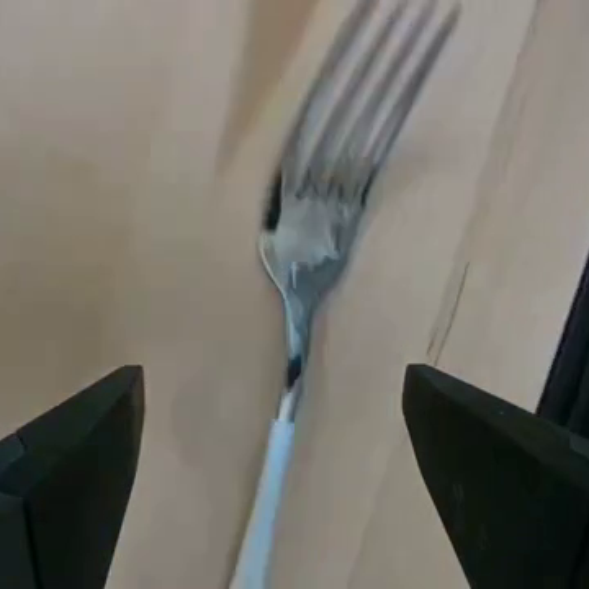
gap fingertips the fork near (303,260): 3.4 cm
